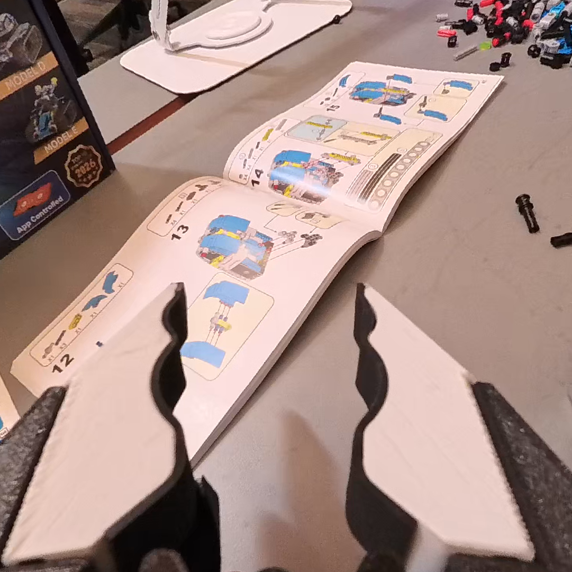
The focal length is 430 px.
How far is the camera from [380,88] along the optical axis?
359 mm

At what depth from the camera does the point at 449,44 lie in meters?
0.39

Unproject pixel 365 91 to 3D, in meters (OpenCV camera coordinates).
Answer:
(0.064, -0.152, 0.361)

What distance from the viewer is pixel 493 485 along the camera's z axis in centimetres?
6.8

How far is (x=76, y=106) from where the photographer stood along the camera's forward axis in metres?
0.30

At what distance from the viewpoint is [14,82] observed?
267 mm

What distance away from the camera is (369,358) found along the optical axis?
4.12 inches

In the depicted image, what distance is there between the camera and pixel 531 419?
16.8 cm

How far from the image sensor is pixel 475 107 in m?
0.32

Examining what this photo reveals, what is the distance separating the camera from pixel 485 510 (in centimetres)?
6.4

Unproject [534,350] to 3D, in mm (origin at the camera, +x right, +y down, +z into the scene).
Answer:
(110, 30, 189)

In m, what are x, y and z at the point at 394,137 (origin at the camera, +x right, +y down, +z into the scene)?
(0.072, -0.095, 0.296)
